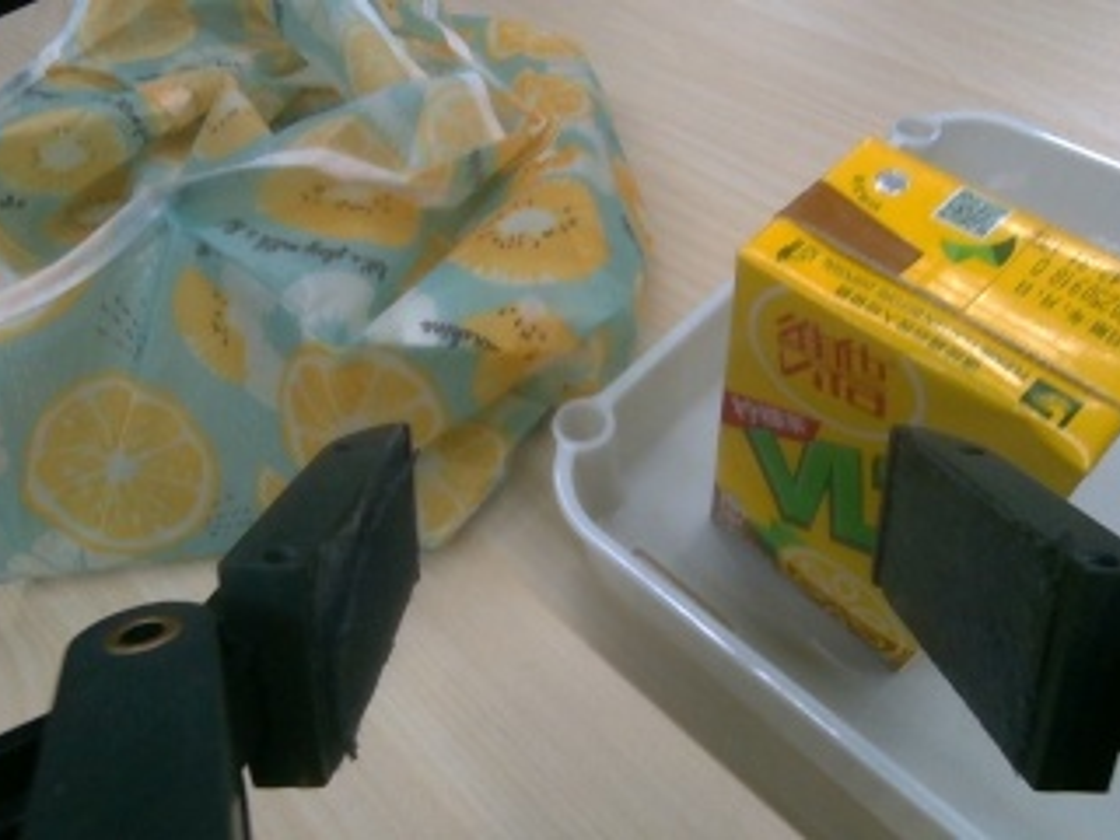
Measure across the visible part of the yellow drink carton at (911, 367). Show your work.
Actual size ≈ 6.1 cm
Endpoints: (756, 239), (1061, 491)
Size in pixels = √((1061 − 756)² + (491 − 239)²) = 396 px
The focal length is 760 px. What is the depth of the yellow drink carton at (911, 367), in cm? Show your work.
Depth = focal length × actual size ÷ size in pixels = 760 × 6.1 ÷ 396 = 11.7 cm
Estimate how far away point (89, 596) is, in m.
0.226
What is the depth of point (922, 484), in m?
0.090
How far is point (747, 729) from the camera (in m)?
0.190
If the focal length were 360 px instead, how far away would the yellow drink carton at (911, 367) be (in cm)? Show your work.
Depth = focal length × actual size ÷ size in pixels = 360 × 6.1 ÷ 396 = 5.5 cm
